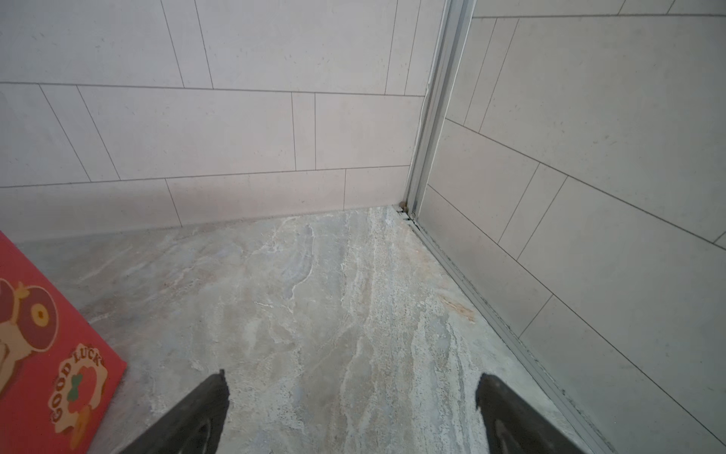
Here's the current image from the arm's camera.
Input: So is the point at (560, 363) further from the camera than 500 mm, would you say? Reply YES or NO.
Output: NO.
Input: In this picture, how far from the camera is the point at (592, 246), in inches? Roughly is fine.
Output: 10 in.
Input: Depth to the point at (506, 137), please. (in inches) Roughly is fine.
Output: 13 in.
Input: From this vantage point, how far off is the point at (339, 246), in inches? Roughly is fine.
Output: 17 in.
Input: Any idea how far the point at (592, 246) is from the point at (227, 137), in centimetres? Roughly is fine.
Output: 50 cm.
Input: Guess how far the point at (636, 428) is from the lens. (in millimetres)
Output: 240 mm.
